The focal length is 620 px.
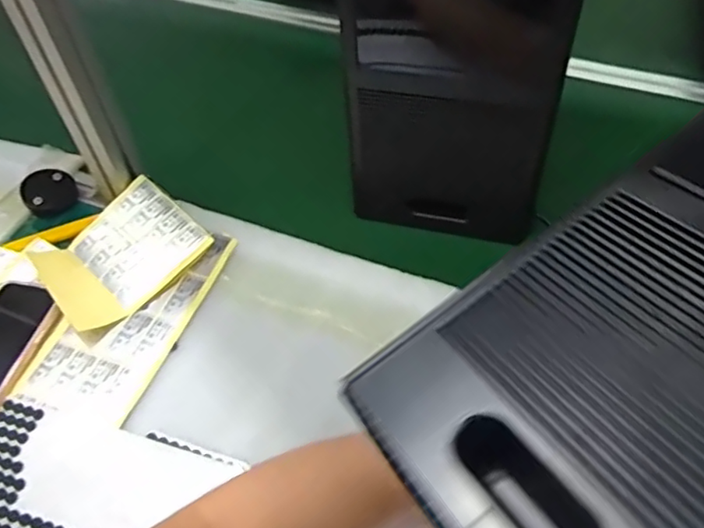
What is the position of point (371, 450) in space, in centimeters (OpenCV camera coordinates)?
(1.3, 12.5, 41.4)

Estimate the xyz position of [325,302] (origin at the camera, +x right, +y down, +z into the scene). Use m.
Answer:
(-0.026, 0.038, 0.608)

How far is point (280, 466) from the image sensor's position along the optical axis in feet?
1.360

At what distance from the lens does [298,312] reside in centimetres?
60.5

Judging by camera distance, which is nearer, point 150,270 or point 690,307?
point 690,307

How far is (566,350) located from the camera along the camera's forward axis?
27.2cm

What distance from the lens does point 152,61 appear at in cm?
95.8

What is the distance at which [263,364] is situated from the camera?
0.583 meters

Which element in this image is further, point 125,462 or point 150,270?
point 150,270

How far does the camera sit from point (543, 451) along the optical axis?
0.250 m

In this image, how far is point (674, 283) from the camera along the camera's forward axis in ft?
0.893

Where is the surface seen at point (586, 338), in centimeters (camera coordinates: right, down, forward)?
(10.4, 3.3, 27.2)

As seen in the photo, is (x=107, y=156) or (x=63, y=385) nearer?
(x=63, y=385)

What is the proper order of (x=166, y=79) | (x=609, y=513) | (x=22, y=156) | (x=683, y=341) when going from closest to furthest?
1. (x=609, y=513)
2. (x=683, y=341)
3. (x=22, y=156)
4. (x=166, y=79)

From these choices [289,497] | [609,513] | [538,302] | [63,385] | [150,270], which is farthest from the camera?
[150,270]

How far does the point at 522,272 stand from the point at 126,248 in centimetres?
47.4

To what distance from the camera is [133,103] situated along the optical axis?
0.983m

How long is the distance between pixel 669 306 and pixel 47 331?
556mm

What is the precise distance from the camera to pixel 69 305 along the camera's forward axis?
2.038 ft

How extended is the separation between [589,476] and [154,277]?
49.4 centimetres

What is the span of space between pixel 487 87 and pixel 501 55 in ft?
0.095

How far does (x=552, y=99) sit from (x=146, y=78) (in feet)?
2.238

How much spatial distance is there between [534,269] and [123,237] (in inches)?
19.12
